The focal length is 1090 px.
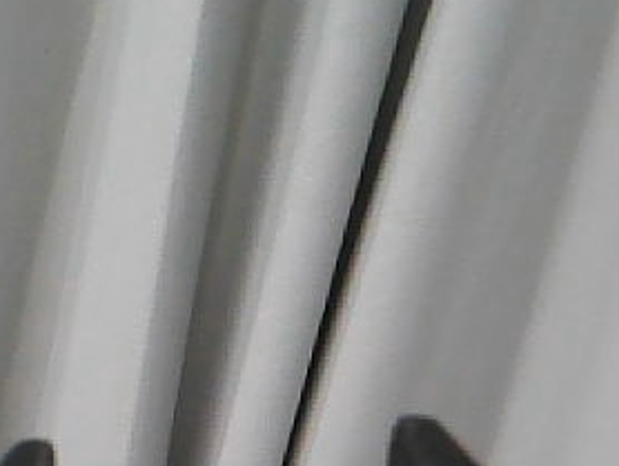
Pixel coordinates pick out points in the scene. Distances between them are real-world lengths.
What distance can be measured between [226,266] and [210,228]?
0.025 meters

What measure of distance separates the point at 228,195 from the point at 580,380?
0.750 ft

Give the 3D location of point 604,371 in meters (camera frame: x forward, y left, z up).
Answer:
(0.642, -0.166, -0.078)

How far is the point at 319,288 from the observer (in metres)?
0.631

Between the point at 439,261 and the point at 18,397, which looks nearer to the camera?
the point at 439,261

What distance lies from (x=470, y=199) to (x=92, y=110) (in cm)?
22.3

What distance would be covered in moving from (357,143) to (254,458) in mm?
192

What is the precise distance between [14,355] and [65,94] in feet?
0.546

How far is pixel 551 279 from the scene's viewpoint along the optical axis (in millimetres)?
654

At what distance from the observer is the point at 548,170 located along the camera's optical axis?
25.19 inches

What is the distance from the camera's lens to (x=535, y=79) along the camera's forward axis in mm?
623

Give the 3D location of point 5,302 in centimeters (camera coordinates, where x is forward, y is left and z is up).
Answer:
(65.6, 18.5, -4.2)

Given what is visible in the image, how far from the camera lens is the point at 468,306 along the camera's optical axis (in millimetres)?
650

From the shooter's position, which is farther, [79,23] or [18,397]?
[18,397]

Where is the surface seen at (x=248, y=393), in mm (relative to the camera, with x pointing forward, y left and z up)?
(638, 36, -93)

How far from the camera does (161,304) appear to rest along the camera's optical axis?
62.2 cm

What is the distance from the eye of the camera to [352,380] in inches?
24.82

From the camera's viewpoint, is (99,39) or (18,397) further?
(18,397)

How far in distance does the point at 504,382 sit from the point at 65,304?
0.266 m

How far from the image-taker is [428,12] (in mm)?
624

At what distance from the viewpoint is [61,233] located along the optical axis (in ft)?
2.124
